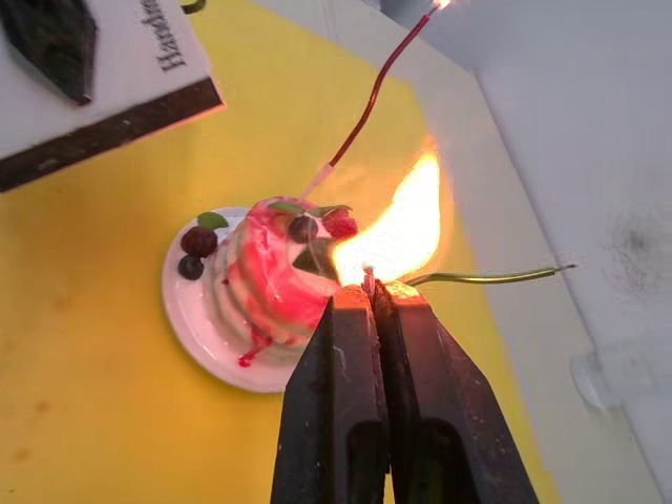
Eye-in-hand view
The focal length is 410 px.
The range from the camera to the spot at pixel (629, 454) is 0.502 m.
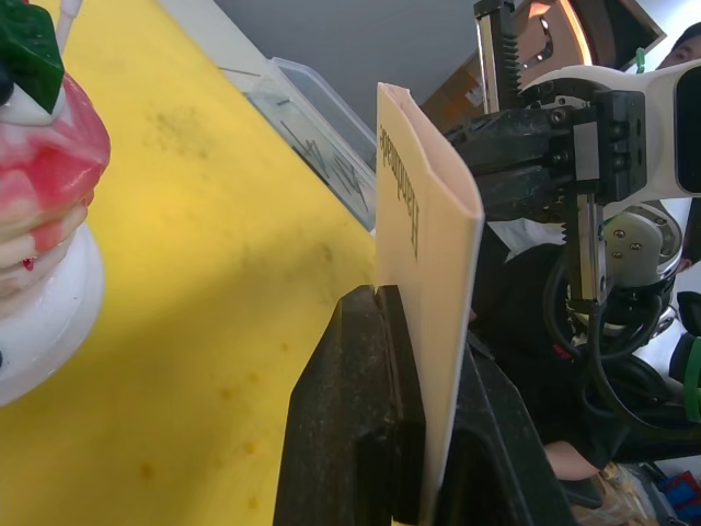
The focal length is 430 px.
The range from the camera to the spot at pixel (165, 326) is 0.184 m.
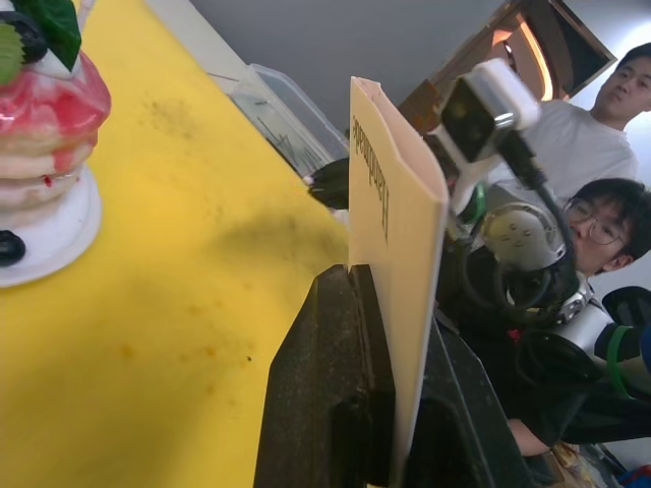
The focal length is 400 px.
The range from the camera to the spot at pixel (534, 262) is 0.340 m.
